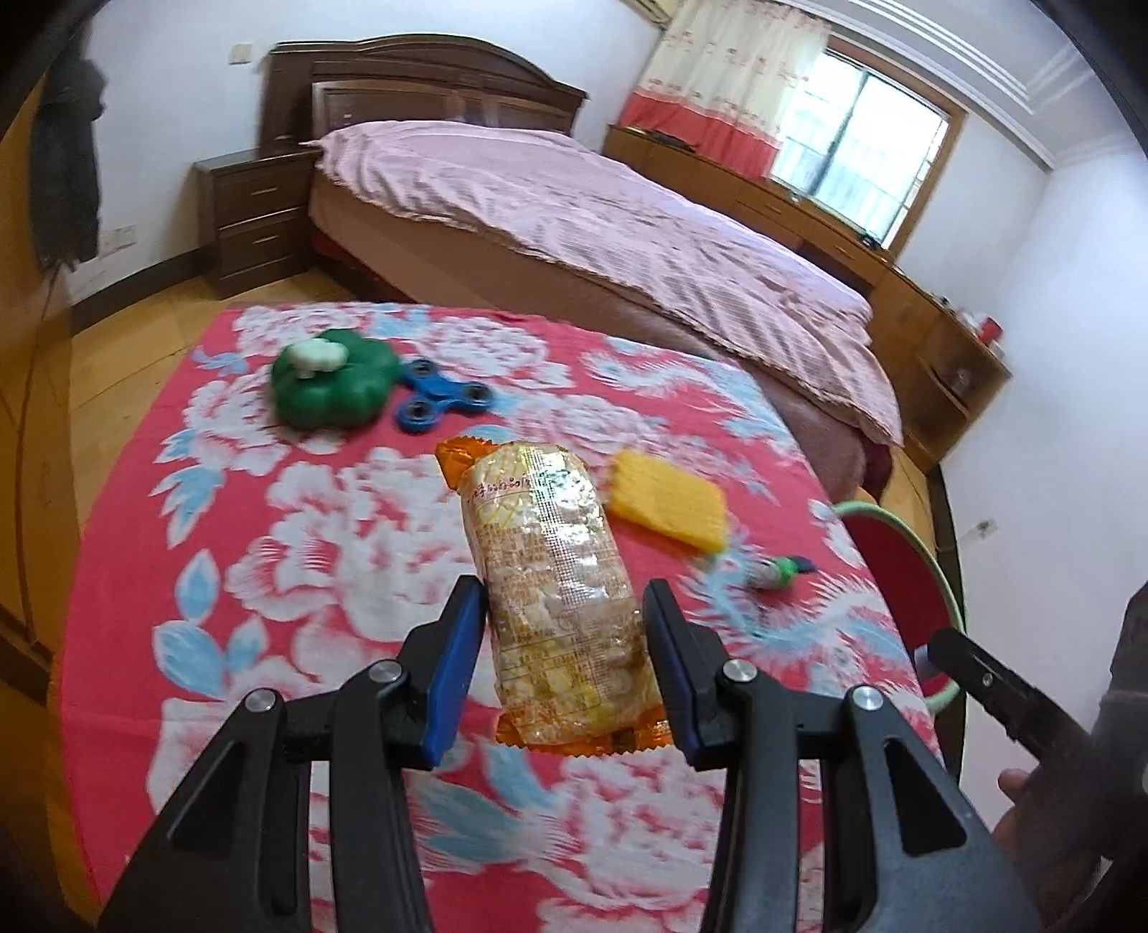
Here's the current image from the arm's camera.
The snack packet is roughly 1.5 inches across.
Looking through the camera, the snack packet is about 4.2 inches away.
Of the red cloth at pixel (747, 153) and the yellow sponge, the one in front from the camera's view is the yellow sponge.
